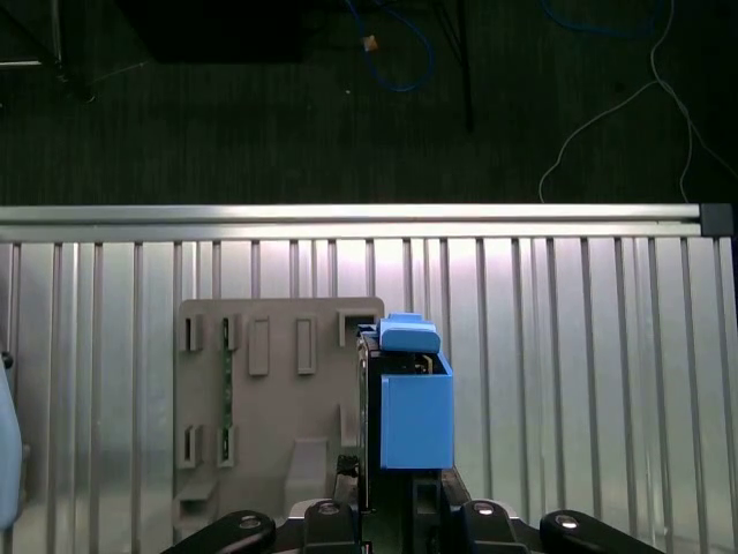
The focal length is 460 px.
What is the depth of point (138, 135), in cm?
124.8
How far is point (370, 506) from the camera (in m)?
0.124
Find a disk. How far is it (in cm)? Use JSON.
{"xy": [411, 399], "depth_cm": 11.9}
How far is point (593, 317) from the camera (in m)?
0.498
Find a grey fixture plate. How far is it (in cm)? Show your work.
Location: (264, 404)
Endpoints: (278, 299), (278, 515)
Size in the image = 515 - 299 = 216 px
Real size ≈ 21.5 cm
Depth = focal length * real size / size in the image = 460 * 21.5 / 216 = 45.8 cm
